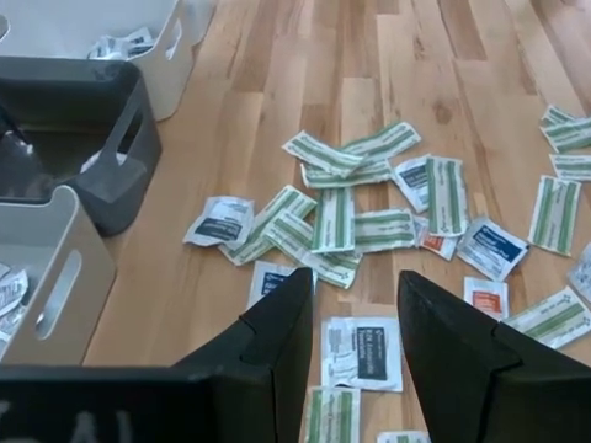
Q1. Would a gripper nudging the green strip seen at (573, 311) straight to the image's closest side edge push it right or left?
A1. right

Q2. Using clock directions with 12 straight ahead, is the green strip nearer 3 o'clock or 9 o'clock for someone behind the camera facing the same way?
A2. 3 o'clock

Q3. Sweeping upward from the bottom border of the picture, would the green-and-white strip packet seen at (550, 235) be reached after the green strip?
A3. yes

